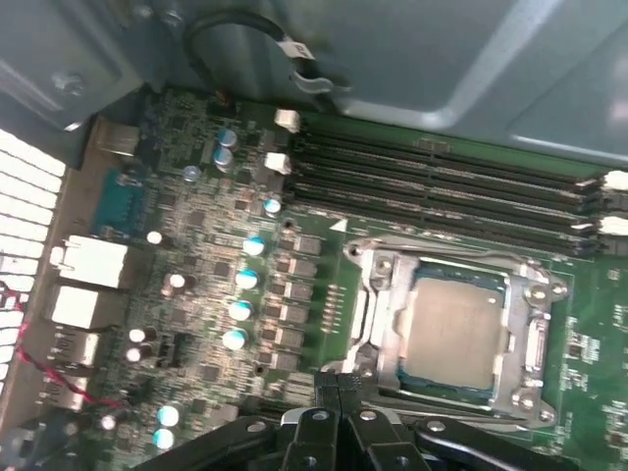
Question: Which is closer: the cpu at (455, 336), the spot at (4, 172)?
Answer: the spot at (4, 172)

Question: what depth is the spot at (253, 295) at
Roughly is fine.
Answer: 7 inches

Question: Is the green motherboard at (195, 255) out past 6 inches from the camera? (Y/N)
Answer: Y

Question: I'm trying to figure out if the spot at (105, 37) or the spot at (164, 99) is closer to the camera. Which?
Answer: the spot at (105, 37)

